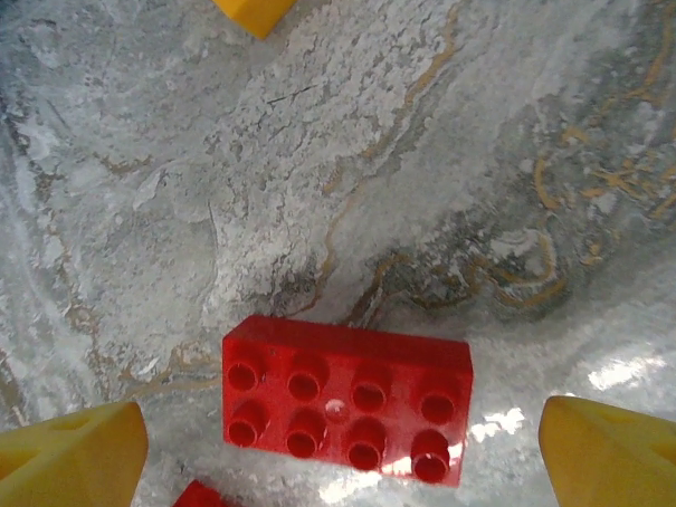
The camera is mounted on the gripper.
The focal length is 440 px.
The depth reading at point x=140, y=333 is 14cm.
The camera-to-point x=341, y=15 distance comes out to 11cm.
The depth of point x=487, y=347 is 12cm.
